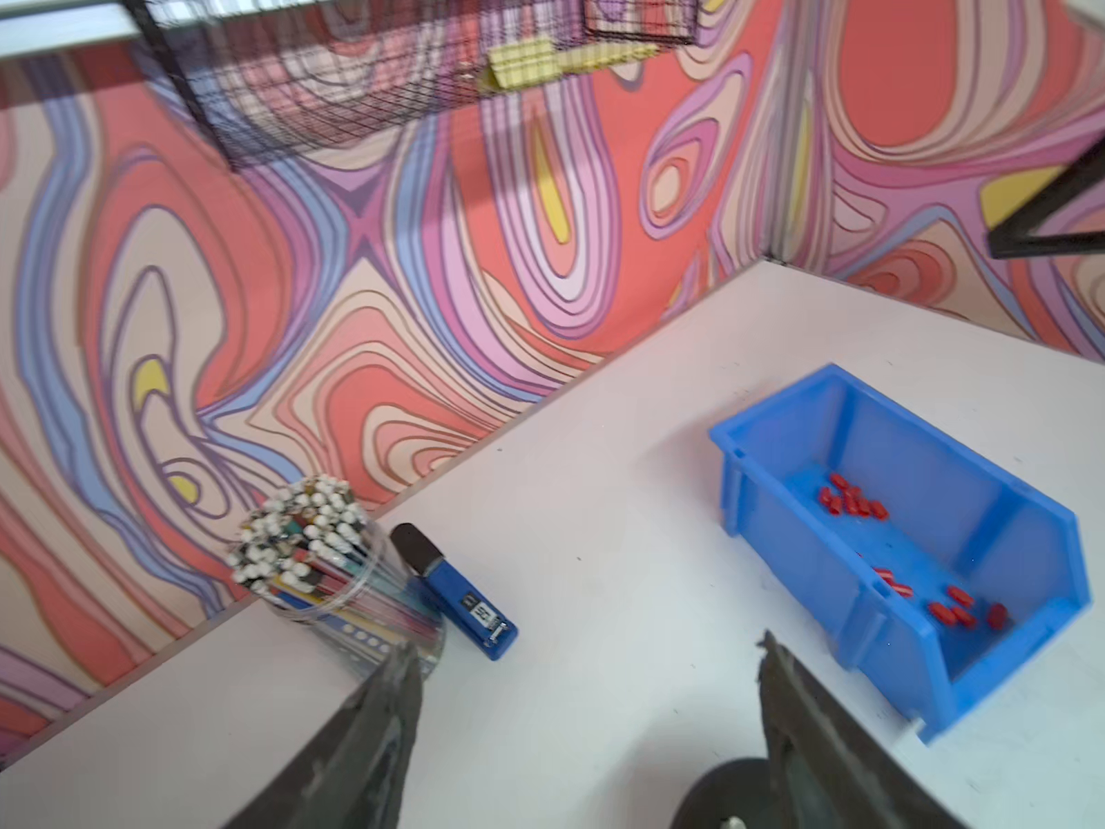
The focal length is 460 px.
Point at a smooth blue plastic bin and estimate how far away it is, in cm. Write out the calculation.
Position in the image: (976, 533)
Opposite edges: (803, 604), (972, 452)
Size in the image = √((972 − 803)² + (604 − 452)²) = 227 px
True size ≈ 17.6 cm
Distance = focal length × true size ÷ size in the image = 460 × 17.6 ÷ 227 = 35.7 cm
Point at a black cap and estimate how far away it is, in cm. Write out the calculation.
Position in the image: (418, 550)
Opposite edges: (394, 527), (433, 567)
Size in the image = √((433 − 394)² + (567 − 527)²) = 56 px
True size ≈ 5.7 cm
Distance = focal length × true size ÷ size in the image = 460 × 5.7 ÷ 56 = 46.8 cm
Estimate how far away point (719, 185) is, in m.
0.757
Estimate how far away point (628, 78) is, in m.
0.578
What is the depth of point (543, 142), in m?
0.546
